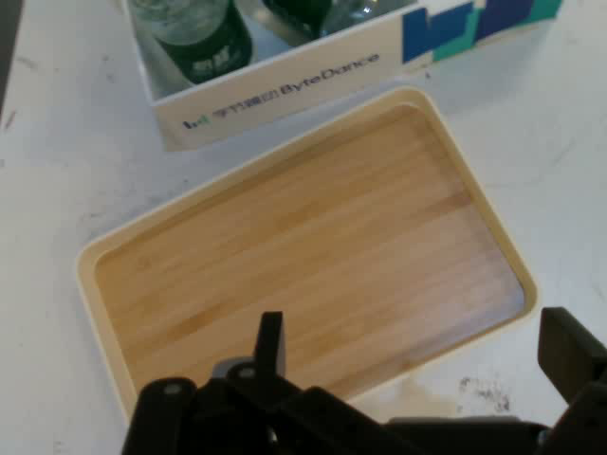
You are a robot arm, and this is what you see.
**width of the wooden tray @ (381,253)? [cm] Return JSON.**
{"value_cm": 18.5}

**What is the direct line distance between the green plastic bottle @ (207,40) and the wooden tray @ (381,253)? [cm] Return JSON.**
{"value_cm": 19.0}

